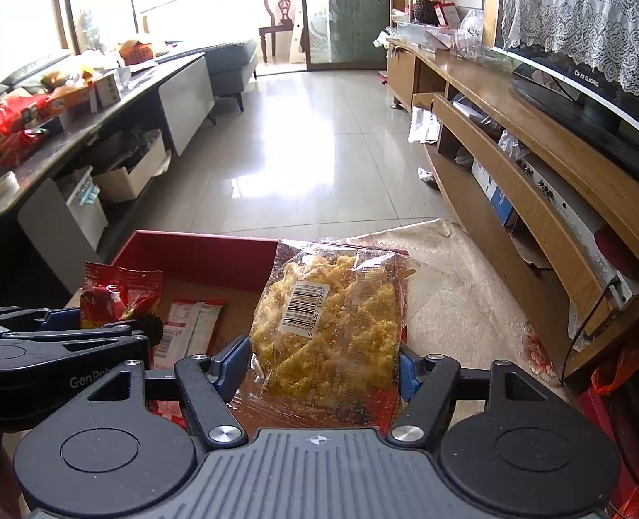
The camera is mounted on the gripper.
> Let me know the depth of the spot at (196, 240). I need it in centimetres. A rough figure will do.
27 cm
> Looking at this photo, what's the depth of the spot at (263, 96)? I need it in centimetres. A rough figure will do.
164 cm
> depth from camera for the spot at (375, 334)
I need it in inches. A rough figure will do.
4 in
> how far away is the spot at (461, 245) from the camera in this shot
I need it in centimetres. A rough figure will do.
33 cm
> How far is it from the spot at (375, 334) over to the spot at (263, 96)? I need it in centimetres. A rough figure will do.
187 cm
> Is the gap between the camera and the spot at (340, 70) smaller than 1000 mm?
Nope
